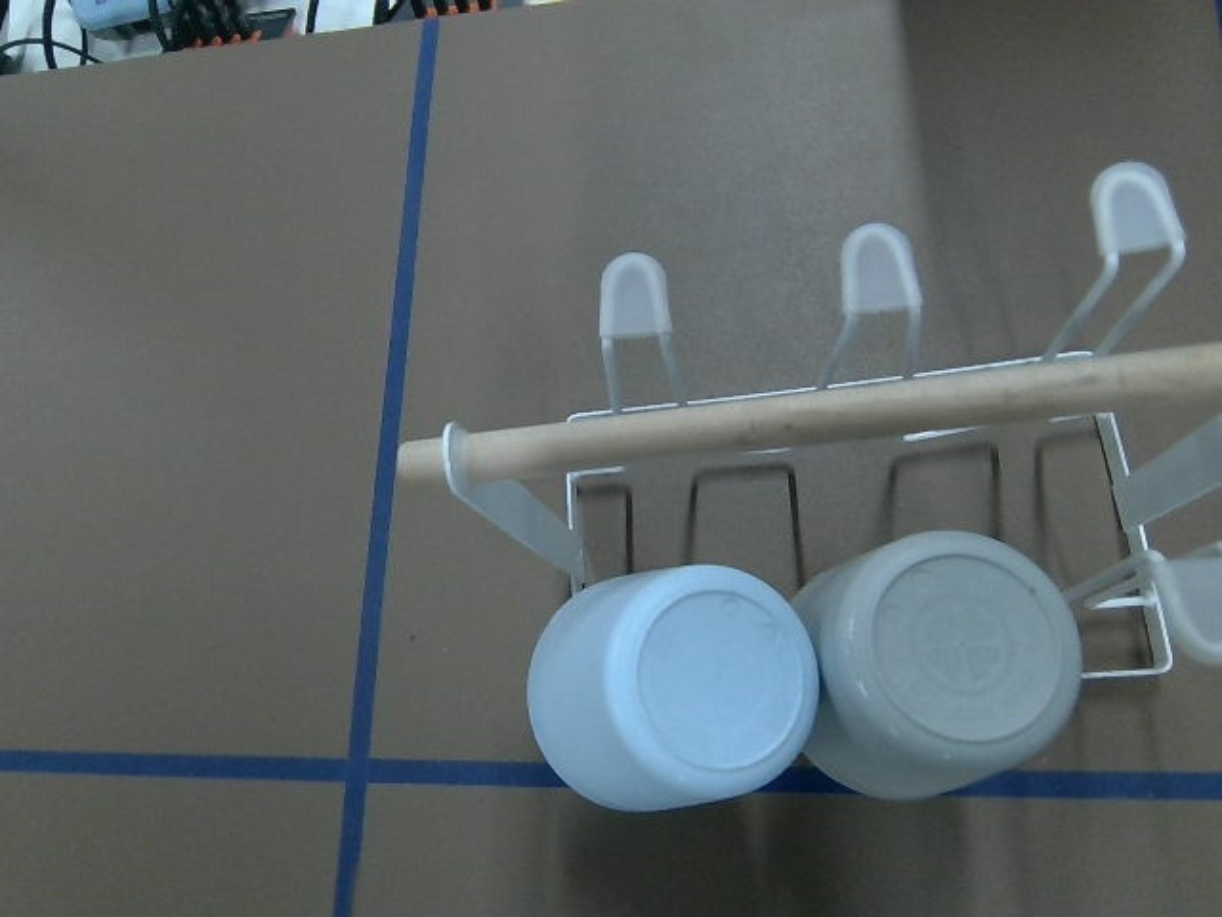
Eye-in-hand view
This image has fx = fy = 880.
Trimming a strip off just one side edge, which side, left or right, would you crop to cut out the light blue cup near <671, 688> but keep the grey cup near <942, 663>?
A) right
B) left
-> B
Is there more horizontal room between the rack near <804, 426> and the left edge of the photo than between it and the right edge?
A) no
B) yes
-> B
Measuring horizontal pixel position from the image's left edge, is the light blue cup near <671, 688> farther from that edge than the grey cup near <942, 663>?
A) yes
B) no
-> B
